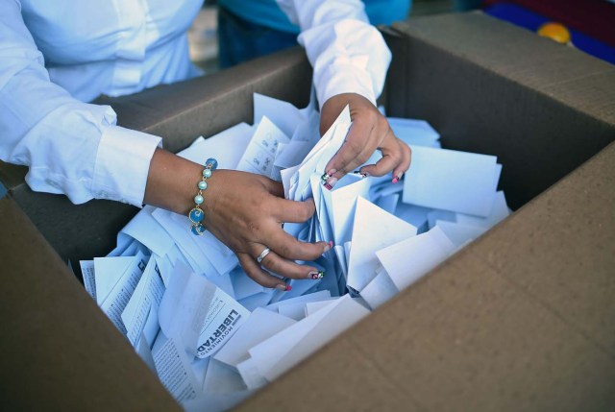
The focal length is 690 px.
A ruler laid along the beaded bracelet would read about 7.5 cm.
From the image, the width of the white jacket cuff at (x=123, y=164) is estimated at 6.9 cm.
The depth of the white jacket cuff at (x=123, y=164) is 64.9 cm.
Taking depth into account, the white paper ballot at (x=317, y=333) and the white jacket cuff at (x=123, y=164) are 24.6 cm apart.
